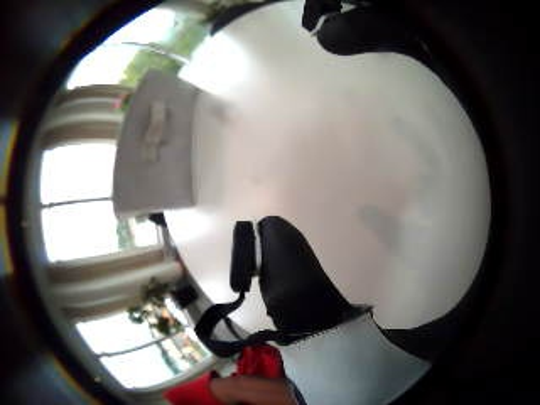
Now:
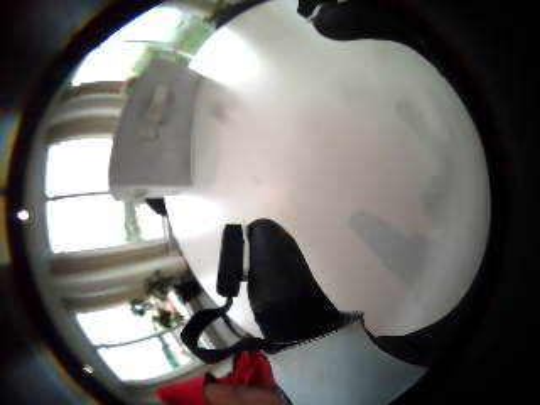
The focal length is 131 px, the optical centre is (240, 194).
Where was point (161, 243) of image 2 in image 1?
[155, 250]
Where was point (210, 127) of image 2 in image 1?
[212, 150]
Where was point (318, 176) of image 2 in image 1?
[316, 214]
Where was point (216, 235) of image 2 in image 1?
[223, 254]
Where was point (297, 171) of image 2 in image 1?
[299, 208]
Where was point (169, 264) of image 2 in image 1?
[165, 270]
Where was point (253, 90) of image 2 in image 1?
[257, 119]
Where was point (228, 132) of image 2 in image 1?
[232, 160]
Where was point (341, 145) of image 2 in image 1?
[338, 189]
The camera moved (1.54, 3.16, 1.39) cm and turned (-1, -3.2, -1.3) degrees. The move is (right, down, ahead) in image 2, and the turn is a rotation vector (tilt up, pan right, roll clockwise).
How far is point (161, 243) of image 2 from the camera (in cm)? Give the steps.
Same point in image 1: (155, 250)
Lens distortion: too large to triangulate
Depth by eye ≈ 200.2 cm
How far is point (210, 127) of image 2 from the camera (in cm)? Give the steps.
Same point in image 1: (212, 150)
Lens distortion: too large to triangulate
Depth by eye ≈ 19.4 cm
